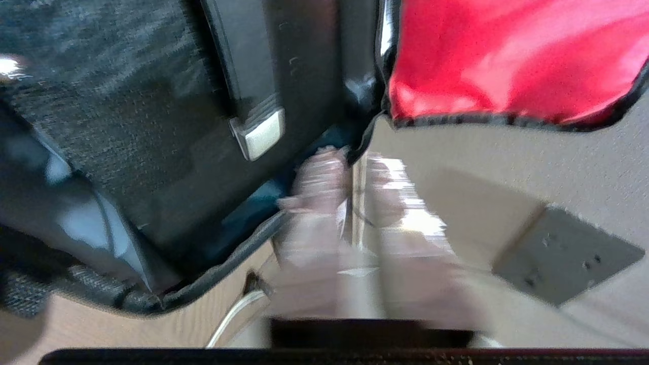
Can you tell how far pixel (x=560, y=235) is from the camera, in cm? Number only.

38.6

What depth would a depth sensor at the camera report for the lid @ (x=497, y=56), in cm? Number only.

25.3

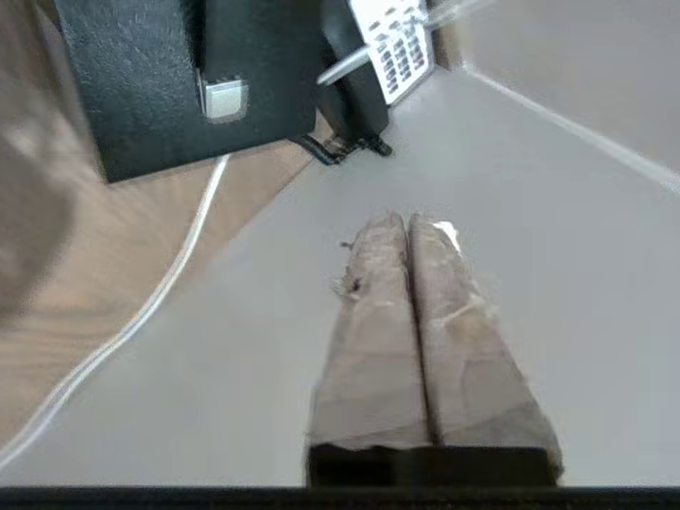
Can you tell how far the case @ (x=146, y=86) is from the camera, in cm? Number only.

27.7

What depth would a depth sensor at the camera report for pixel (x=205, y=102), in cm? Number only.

30.4

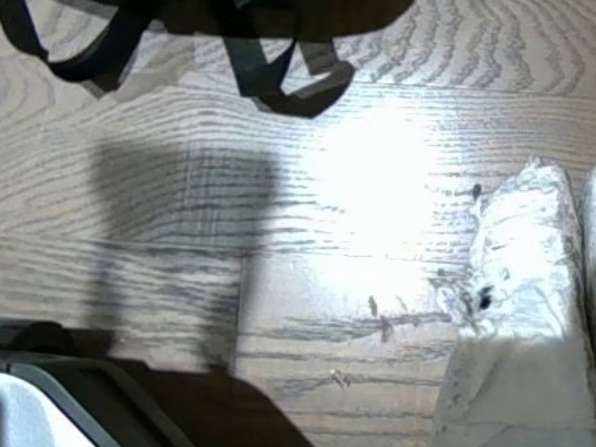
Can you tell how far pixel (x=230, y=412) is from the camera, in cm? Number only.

65.1

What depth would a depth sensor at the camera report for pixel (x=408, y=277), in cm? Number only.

62.8

